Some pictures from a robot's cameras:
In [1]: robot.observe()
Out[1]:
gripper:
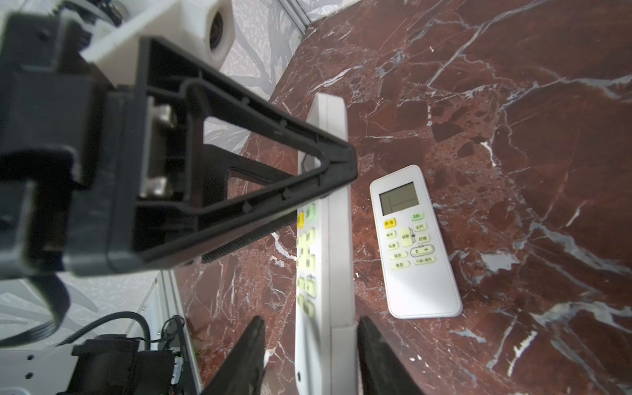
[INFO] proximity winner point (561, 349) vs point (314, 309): point (314, 309)
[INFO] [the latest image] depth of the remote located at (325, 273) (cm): 9
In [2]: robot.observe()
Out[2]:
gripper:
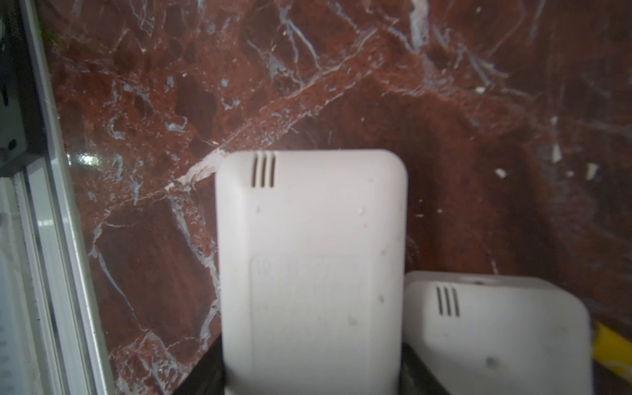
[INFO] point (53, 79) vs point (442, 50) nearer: point (442, 50)
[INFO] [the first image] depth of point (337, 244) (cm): 9
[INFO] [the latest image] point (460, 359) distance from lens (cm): 7
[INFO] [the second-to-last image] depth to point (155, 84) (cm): 7
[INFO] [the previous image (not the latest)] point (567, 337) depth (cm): 14
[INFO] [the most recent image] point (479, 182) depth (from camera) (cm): 9
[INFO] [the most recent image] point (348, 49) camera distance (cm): 10
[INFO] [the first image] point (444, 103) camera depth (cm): 25
